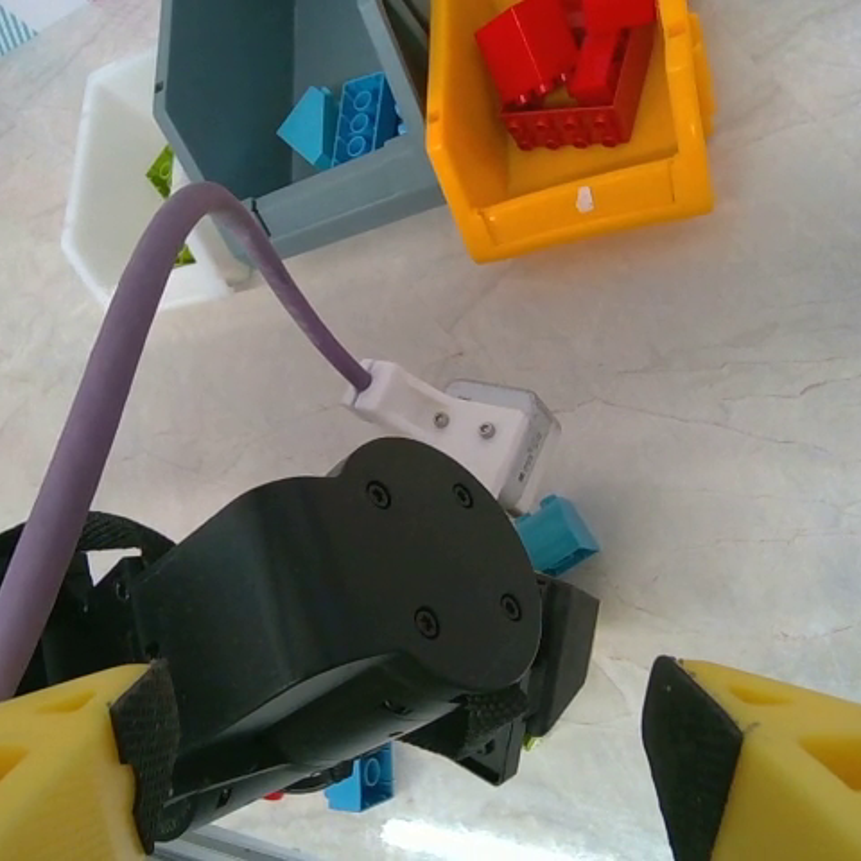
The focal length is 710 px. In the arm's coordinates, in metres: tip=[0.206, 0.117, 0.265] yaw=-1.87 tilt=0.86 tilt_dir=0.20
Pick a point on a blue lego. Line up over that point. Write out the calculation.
Blue lego: pixel (558, 542)
Going straight down, the gripper lands at: (547, 675)
Offset right in the image ≈ -0.048 m
Offset up in the image ≈ 0.047 m
Image right, in the arm's axes = (cos(yaw), sin(yaw)) = (cos(-1.87), sin(-1.87)) = (-0.295, -0.956)
Image up, in the arm's axes = (-sin(yaw), cos(yaw)) = (0.956, -0.295)
Move = offset right × image right + offset up × image up = -0.048 × (-0.295, -0.956) + 0.047 × (0.956, -0.295) = (0.059, 0.032) m
Target = tip + move = (0.206, 0.117) + (0.059, 0.032) = (0.265, 0.149) m
Length of the move = √(0.059² + 0.032²) = 0.067 m
Lined up to begin with (within 0.02 m)? 0.067 ≥ 0.02, so no
